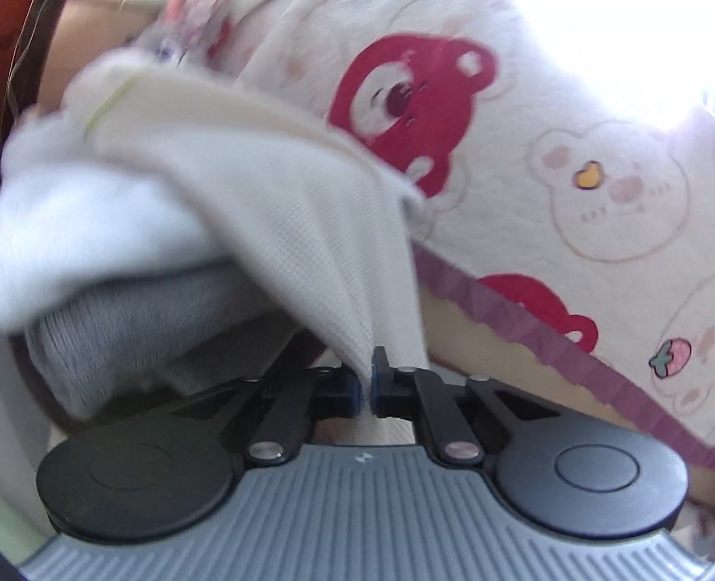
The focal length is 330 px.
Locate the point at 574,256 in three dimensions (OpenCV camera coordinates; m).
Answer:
(0.279, -0.030, 0.369)

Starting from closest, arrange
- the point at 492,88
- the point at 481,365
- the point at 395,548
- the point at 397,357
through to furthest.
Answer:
the point at 395,548 < the point at 397,357 < the point at 492,88 < the point at 481,365

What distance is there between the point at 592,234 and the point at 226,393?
0.441 m

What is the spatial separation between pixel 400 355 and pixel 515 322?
0.333m

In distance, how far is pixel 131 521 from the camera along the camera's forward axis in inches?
1.32

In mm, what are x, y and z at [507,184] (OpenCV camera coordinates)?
(190, -123, 390)

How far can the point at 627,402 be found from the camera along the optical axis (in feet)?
1.176

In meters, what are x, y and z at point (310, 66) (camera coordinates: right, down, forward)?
(-0.082, -0.353, 0.469)

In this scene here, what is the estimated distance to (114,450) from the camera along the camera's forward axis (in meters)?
0.050

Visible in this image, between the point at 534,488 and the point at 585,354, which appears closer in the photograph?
the point at 534,488

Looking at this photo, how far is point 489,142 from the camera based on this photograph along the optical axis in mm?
388

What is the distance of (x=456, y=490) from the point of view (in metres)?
0.049

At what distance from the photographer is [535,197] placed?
0.377m

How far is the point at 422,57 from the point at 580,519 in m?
0.515

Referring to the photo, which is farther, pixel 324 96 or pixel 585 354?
pixel 324 96

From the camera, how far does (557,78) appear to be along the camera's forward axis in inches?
13.16

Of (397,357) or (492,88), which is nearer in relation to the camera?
(397,357)

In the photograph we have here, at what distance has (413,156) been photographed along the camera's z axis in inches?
17.01

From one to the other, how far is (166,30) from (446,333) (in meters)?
0.712

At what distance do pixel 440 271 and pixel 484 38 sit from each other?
1.159 feet

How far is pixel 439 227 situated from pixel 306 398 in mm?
387

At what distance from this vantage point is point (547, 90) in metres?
0.342

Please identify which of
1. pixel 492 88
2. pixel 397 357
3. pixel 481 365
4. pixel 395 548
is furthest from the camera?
pixel 481 365
